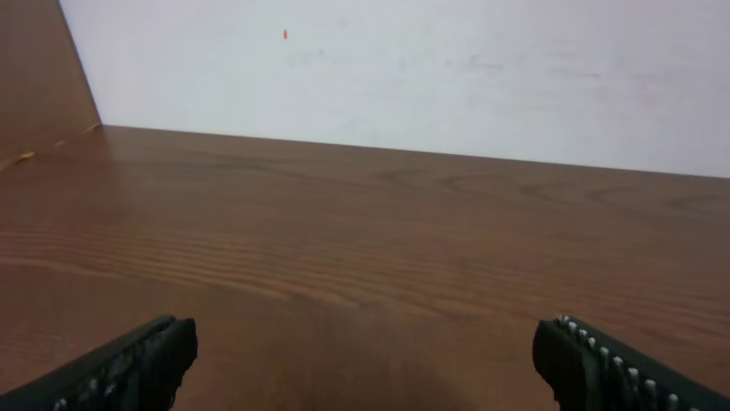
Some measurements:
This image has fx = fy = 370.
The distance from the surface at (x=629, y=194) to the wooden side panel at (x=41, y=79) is 874 millimetres.
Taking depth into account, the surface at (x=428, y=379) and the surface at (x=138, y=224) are 348 millimetres apart.
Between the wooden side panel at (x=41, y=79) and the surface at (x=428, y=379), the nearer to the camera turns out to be the surface at (x=428, y=379).
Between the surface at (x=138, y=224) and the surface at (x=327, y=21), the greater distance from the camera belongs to the surface at (x=327, y=21).
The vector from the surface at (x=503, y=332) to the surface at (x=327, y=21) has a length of 457 millimetres.
